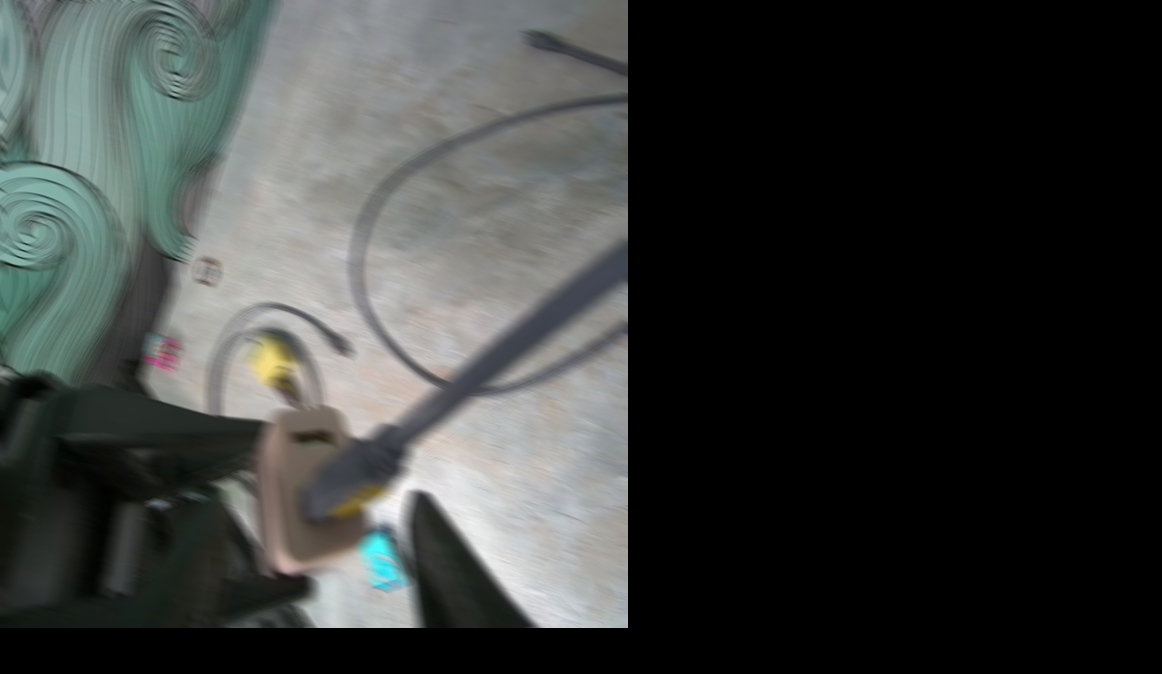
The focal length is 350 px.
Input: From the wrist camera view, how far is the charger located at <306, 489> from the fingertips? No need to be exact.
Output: Around 6 millimeters, I'd say.
